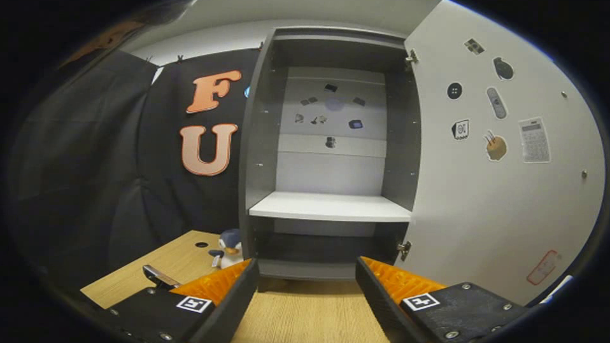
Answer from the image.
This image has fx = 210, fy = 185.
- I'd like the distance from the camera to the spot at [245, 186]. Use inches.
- The camera is 16.5 inches from the spot at [245, 186].
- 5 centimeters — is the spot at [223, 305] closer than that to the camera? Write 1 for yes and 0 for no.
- 0
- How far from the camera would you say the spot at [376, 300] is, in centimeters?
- It's roughly 8.8 centimeters from the lens.
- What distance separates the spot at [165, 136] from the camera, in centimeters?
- 95.9 centimeters or so.
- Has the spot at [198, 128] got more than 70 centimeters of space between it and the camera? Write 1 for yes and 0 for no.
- 1
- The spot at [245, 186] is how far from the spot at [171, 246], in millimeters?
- ~585 millimeters
